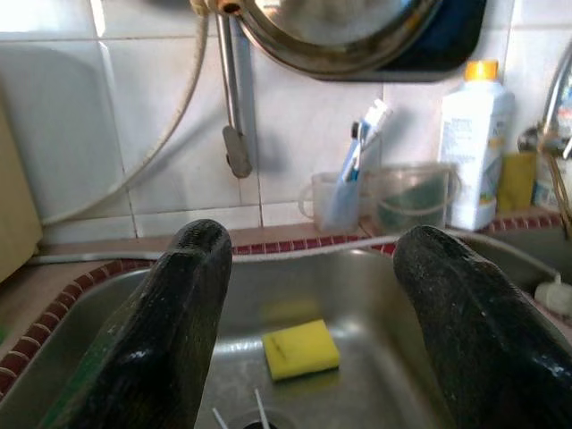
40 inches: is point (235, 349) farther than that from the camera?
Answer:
no
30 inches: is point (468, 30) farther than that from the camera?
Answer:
no
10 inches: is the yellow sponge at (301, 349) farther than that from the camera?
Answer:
yes
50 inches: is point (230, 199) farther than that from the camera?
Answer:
no
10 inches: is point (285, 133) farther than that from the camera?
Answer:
yes
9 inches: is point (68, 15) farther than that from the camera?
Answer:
yes
